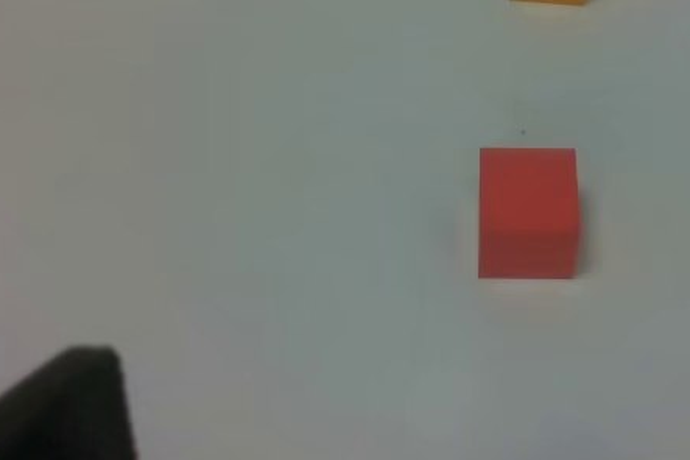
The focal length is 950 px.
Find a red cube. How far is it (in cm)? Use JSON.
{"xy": [525, 211], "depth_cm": 37.2}
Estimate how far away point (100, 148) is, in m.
0.437
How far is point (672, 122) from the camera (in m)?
0.457
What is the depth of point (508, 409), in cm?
36.5
